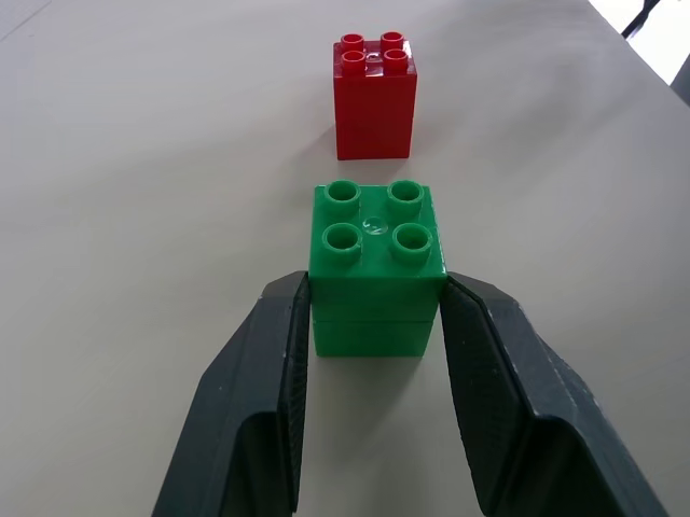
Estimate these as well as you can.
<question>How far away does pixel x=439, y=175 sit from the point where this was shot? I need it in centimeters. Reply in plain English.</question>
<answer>Seen from the camera, pixel x=439, y=175 lies at a depth of 17.7 cm.</answer>
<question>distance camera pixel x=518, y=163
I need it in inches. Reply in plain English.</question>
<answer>Pixel x=518, y=163 has a depth from the camera of 6.9 in.</answer>
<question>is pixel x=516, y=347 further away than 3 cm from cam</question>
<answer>yes</answer>
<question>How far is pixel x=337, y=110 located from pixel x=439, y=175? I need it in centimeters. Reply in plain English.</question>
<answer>The distance of pixel x=337, y=110 from pixel x=439, y=175 is about 4.9 cm.</answer>
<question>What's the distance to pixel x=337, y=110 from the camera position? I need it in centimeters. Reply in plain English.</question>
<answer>From where the picture was taken, pixel x=337, y=110 is about 17.4 cm away.</answer>
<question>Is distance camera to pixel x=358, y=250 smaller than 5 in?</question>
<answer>yes</answer>
